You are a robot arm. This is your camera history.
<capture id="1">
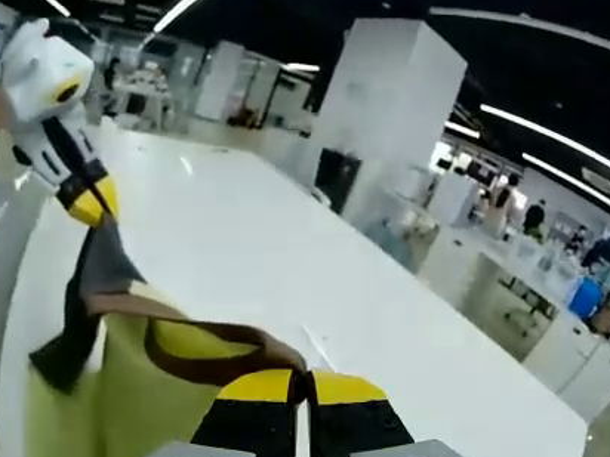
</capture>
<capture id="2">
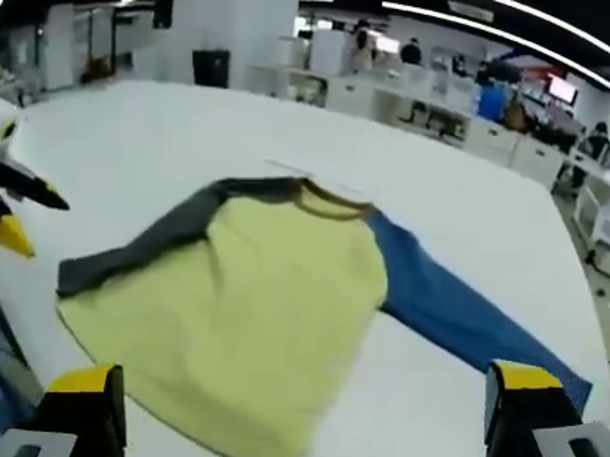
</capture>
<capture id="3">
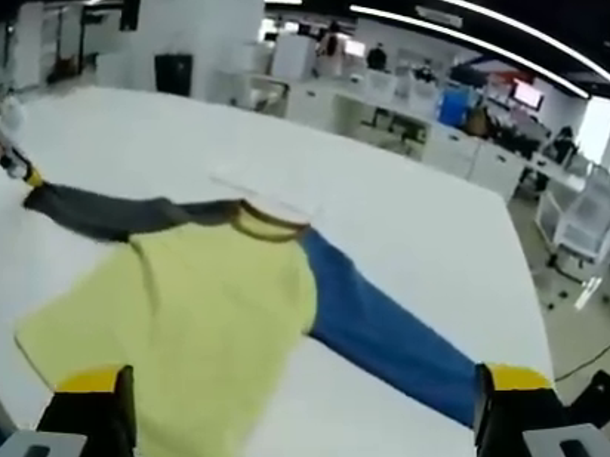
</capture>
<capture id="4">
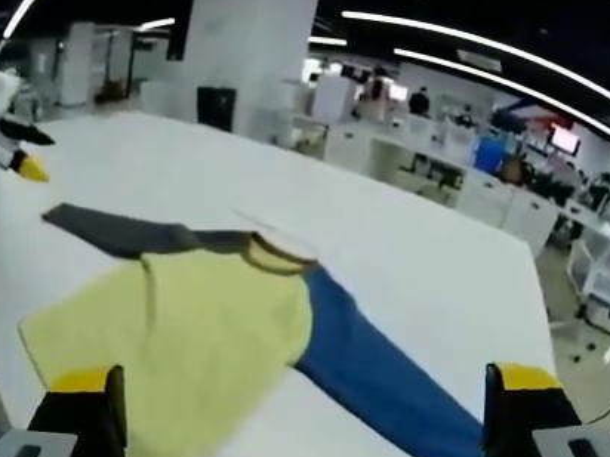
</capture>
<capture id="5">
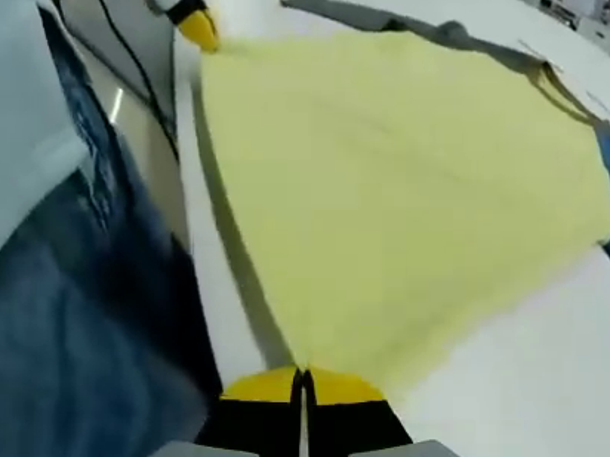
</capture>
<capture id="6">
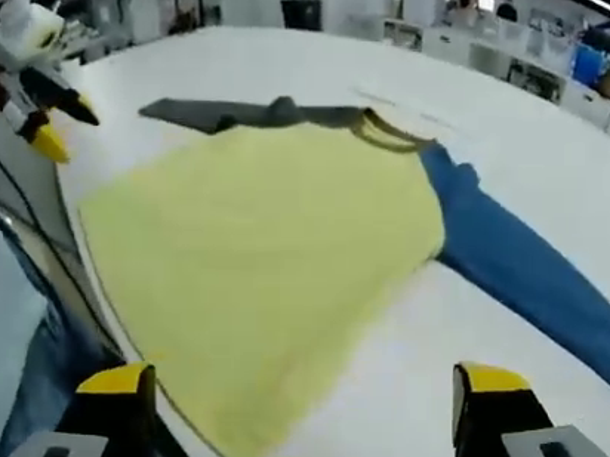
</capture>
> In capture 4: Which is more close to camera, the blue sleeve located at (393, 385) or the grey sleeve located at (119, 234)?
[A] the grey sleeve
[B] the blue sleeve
B
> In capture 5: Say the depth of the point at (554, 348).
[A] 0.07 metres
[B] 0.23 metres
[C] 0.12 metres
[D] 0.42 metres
C
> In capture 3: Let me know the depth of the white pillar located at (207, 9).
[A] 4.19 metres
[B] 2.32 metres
B
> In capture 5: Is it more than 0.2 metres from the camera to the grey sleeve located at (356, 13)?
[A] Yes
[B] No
A
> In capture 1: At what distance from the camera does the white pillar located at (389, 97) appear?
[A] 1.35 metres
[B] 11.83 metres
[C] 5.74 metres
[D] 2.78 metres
D
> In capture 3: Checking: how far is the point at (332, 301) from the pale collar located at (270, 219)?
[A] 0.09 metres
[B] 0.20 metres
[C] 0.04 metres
B
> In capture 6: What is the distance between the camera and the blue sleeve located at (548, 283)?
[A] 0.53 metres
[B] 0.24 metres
B
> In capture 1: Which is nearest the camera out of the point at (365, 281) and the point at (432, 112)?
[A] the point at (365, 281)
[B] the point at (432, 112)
A
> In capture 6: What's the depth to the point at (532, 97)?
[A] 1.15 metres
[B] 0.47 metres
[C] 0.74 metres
C
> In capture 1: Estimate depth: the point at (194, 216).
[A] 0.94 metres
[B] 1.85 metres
A
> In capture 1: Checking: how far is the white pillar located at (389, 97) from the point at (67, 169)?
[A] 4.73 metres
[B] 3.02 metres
B
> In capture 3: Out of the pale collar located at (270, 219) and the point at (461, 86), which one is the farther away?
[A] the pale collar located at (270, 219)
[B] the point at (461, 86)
B
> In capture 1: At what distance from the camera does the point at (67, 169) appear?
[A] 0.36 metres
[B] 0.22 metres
B
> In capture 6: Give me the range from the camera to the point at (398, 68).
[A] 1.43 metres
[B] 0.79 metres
B
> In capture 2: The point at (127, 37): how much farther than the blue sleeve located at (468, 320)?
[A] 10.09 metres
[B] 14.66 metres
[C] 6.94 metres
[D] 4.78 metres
D
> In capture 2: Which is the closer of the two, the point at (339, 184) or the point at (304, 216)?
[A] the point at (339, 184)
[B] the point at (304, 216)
B
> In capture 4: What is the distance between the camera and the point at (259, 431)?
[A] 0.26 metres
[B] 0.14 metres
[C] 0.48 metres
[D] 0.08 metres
A
